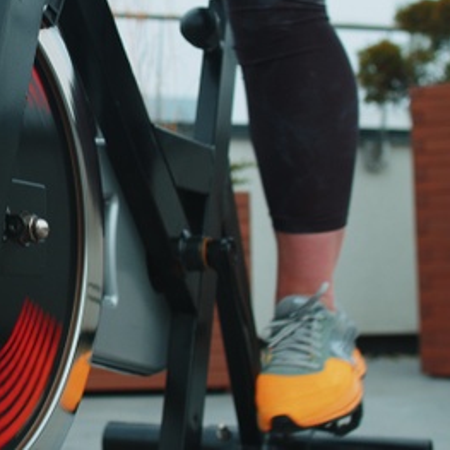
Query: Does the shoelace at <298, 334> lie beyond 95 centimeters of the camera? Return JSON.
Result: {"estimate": true}
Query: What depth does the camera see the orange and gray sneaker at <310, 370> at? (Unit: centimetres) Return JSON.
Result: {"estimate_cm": 151}
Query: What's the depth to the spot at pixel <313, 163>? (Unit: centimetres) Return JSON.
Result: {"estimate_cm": 151}
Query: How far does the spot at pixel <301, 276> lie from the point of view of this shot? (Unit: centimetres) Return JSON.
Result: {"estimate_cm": 154}
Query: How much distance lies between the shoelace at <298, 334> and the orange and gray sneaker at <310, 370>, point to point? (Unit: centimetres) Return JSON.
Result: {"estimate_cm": 4}
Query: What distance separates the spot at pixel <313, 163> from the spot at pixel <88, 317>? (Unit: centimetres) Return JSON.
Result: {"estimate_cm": 28}
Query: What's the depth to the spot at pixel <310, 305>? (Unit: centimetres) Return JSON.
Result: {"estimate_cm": 153}
